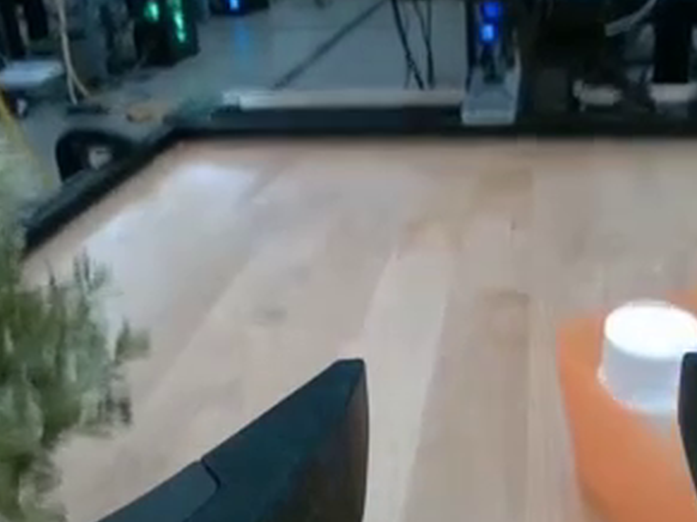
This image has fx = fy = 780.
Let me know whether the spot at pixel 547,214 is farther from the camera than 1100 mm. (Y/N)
N.

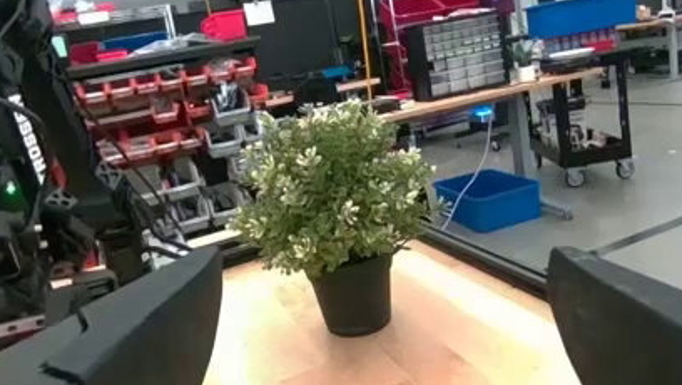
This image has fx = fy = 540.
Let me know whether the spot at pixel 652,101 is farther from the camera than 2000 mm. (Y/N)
Y.

